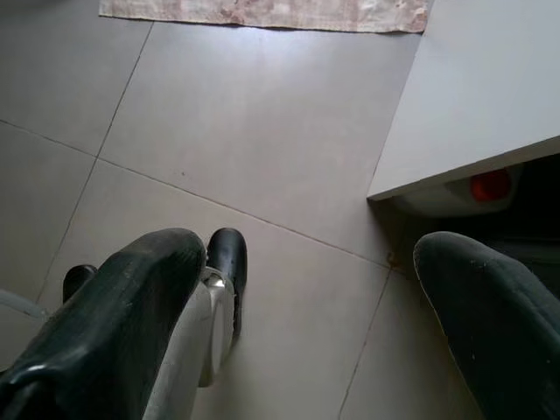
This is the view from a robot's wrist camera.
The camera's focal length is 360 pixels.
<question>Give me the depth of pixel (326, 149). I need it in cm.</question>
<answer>Somewhere near 67 centimeters.</answer>
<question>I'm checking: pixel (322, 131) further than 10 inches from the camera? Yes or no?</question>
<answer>yes</answer>
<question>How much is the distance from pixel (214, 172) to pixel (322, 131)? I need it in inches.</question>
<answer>It's about 9 inches.</answer>
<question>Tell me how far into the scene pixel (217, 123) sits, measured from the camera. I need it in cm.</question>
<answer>Close to 68 centimeters.</answer>
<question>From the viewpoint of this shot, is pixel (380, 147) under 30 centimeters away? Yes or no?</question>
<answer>no</answer>
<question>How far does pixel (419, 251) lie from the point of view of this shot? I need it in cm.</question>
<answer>Close to 10 centimeters.</answer>
